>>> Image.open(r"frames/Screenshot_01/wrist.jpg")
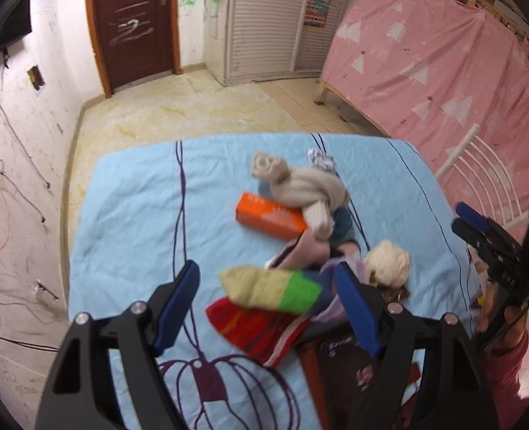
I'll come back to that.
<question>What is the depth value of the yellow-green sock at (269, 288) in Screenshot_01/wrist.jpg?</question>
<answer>14.3 centimetres</answer>
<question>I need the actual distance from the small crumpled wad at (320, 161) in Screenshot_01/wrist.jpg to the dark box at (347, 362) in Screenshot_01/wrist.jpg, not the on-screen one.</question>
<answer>22.9 centimetres</answer>
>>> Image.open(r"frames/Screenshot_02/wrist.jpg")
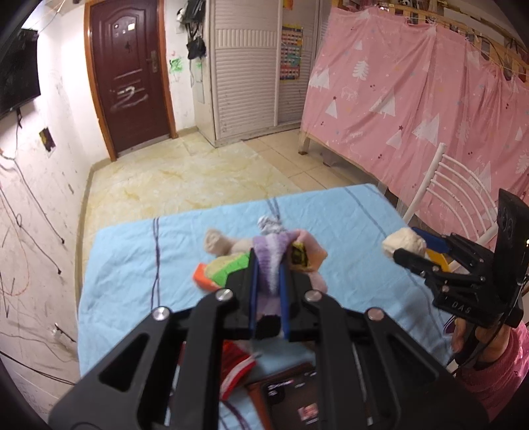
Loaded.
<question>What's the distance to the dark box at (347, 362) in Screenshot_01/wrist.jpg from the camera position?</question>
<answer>14.3 centimetres</answer>
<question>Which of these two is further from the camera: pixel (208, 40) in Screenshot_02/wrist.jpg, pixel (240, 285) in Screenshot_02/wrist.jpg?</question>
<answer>pixel (208, 40) in Screenshot_02/wrist.jpg</answer>
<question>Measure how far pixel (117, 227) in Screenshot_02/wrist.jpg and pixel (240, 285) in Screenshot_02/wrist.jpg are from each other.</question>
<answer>33.5 centimetres</answer>
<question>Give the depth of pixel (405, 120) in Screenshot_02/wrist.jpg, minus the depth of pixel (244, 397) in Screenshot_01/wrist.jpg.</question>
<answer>90.7 centimetres</answer>
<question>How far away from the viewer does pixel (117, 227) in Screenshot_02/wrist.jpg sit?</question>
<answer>29.5 centimetres</answer>
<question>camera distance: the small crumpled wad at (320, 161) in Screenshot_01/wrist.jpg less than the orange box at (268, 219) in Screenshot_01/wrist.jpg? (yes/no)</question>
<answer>no</answer>
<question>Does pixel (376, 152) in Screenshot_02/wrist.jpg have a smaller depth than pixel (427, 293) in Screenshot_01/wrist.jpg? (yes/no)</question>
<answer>no</answer>
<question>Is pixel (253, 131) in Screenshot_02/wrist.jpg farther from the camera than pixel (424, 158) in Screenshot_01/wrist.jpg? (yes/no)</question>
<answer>yes</answer>
